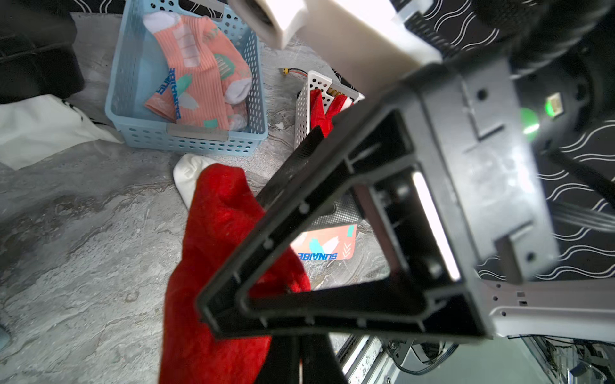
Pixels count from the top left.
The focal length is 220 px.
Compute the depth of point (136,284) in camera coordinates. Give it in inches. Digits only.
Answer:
10.8
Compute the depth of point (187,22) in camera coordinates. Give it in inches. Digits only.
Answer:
13.4
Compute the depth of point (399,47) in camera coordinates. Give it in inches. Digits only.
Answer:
3.1
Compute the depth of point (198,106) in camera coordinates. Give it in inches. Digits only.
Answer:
13.7
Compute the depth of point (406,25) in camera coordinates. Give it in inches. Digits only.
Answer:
3.1
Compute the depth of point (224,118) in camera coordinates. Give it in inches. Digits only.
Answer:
13.9
